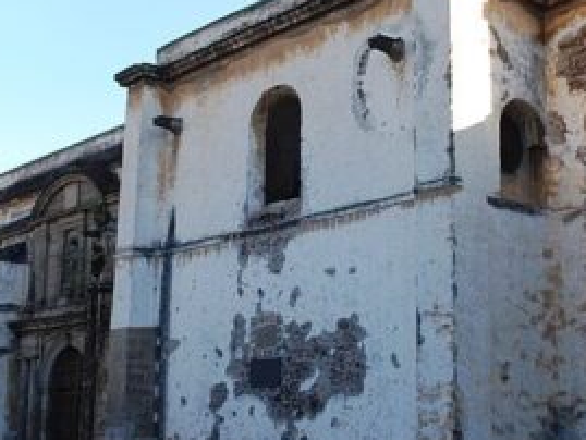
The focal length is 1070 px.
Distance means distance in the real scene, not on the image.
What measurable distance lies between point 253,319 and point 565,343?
467cm

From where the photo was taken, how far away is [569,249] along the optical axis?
14418 mm

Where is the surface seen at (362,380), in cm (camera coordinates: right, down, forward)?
(93, 213, 1427)

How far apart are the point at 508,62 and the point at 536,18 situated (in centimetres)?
115

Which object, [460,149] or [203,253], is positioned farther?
[203,253]

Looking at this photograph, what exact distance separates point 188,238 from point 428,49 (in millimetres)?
5933

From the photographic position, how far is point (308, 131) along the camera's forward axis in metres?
16.0

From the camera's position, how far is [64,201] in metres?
23.5

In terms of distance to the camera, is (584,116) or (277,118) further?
(277,118)

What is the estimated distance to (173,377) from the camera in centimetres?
1767

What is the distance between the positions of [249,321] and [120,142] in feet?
24.7

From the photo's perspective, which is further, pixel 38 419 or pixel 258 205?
pixel 38 419

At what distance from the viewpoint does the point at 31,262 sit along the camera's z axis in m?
24.6

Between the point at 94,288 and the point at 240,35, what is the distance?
6399 mm

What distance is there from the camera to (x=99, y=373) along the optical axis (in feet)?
67.9

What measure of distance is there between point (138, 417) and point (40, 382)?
6720 millimetres

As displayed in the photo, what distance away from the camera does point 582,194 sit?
14422 mm

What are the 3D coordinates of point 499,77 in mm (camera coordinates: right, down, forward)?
(2827, -1950, 14527)

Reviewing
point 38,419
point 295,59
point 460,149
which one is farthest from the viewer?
point 38,419

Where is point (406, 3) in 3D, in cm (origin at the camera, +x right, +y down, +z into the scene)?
(158, -302, 1480)

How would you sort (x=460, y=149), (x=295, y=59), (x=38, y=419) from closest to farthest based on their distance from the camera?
(x=460, y=149) → (x=295, y=59) → (x=38, y=419)

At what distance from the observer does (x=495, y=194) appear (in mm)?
13952

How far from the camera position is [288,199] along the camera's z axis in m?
16.7
